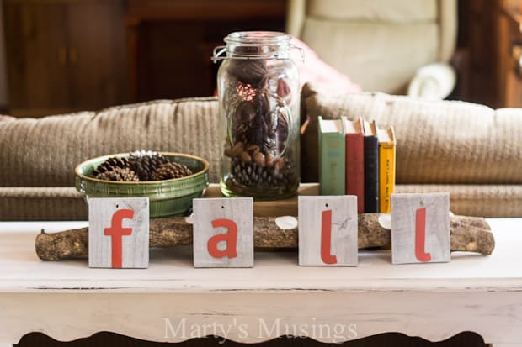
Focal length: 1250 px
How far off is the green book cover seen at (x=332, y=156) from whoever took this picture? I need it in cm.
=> ~203.2 cm.
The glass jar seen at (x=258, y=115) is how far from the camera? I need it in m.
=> ~2.063 m.
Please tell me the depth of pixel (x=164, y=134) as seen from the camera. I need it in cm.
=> ~233.2 cm.
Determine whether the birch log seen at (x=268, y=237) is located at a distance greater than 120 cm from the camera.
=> Yes.
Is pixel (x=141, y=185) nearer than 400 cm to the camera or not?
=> Yes.
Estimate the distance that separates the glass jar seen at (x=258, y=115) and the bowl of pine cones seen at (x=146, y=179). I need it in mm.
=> ~214 mm.
